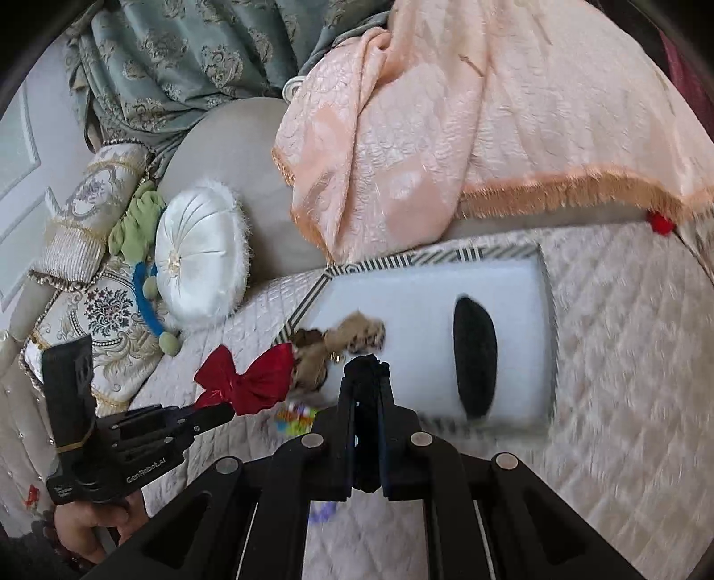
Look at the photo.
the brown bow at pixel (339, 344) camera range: 13 inches
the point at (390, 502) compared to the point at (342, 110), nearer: the point at (390, 502)
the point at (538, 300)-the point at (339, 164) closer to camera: the point at (538, 300)
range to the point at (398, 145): 14 inches
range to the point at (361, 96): 15 inches
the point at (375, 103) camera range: 15 inches
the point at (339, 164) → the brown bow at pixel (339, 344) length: 12 inches
